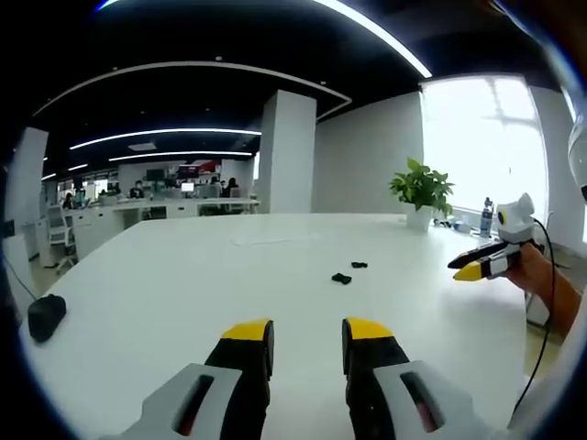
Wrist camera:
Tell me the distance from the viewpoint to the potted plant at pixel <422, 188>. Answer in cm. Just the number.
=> 79.9
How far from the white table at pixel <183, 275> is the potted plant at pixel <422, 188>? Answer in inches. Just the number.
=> 38.7
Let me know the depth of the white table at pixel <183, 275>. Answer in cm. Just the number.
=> 28.0
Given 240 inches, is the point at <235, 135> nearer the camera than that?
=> Yes.
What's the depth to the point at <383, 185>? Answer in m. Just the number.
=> 2.643
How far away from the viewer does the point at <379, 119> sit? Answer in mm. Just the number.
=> 2513
